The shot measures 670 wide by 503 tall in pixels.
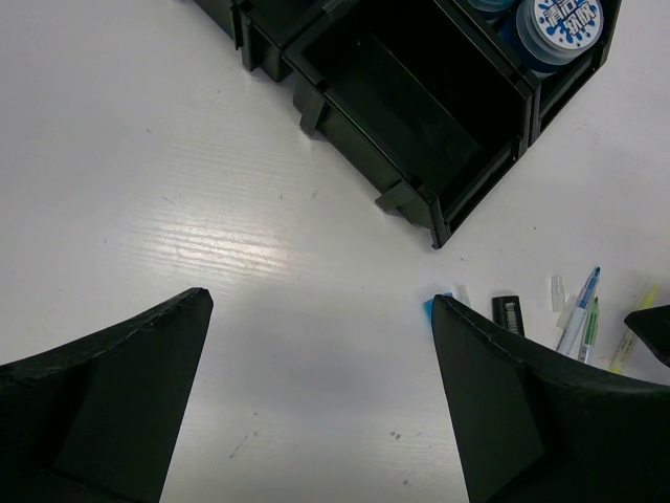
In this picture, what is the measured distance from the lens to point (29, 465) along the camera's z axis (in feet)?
0.22

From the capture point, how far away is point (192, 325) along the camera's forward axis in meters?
0.13

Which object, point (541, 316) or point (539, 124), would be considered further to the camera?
point (541, 316)

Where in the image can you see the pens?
[578,320]

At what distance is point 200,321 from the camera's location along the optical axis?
0.14 m

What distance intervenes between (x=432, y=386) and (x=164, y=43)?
0.36 m

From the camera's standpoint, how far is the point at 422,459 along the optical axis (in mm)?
345

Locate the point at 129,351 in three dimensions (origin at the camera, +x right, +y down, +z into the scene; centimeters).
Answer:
(-4.7, 2.2, 9.4)

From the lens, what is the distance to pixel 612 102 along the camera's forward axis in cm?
40.1

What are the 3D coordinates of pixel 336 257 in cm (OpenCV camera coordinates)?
(0.1, 0.2, 34.3)

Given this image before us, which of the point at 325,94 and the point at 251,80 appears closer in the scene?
the point at 325,94

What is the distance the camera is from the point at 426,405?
0.35 metres

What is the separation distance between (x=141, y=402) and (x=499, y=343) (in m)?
0.09

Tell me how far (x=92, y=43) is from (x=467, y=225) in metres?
0.34

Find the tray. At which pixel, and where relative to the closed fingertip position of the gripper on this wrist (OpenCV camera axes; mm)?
[420,200], offset (65, -54, 133)

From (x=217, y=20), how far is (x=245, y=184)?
134mm

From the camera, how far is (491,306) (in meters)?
0.36

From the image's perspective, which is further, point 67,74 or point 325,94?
point 67,74

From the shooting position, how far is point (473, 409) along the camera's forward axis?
0.10m
